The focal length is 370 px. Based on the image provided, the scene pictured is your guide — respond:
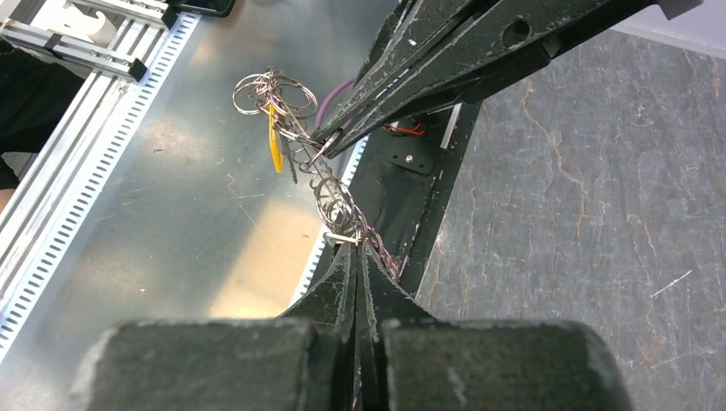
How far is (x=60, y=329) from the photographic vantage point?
50.6 centimetres

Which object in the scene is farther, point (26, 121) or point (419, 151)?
point (26, 121)

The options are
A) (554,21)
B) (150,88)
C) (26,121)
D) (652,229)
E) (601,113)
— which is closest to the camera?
(554,21)

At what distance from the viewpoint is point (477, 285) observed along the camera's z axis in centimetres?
50.0

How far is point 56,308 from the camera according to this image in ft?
1.686

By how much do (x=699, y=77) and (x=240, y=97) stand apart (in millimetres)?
715

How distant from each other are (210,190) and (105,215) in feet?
0.528

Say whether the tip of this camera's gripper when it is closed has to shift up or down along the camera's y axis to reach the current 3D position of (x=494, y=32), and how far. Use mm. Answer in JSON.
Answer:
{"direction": "up", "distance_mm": 75}

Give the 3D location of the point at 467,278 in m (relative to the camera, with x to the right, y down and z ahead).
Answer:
(0.145, 0.099, 0.502)

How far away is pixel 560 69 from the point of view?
22.72 inches

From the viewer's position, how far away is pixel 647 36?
587 millimetres

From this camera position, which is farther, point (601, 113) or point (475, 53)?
point (601, 113)

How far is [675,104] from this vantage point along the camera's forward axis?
1.819 ft

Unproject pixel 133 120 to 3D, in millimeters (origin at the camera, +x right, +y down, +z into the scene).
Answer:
(-363, -137, 584)

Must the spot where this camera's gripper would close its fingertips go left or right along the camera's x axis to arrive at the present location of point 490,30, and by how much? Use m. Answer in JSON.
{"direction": "right", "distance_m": 0.045}

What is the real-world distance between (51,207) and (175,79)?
271 millimetres

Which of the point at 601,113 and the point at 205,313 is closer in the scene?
the point at 205,313

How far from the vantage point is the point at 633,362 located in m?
0.467

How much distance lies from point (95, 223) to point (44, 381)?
21.8cm

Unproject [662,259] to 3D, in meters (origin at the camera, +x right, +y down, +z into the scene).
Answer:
(0.410, 0.072, 0.498)

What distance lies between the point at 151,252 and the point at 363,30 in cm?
47.6

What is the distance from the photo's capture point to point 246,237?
1.732 feet

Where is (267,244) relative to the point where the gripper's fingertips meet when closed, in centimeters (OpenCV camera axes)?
(-13.1, 3.7, 37.5)

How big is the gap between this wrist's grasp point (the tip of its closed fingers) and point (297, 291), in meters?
0.379

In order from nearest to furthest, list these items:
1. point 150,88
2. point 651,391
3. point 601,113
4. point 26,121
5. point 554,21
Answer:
point 554,21 → point 651,391 → point 601,113 → point 150,88 → point 26,121

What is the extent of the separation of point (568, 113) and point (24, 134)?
1.007m

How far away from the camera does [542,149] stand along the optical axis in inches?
21.46
